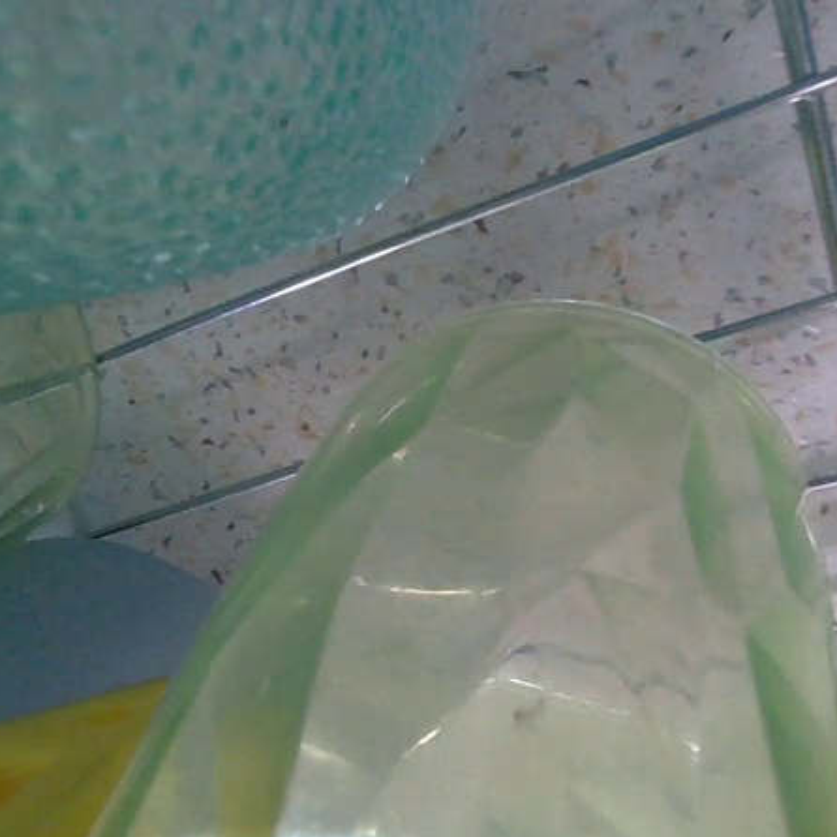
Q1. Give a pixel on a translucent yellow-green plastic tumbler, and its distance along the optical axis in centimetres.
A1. [518, 622], 7cm

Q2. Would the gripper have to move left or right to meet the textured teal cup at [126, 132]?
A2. Left!

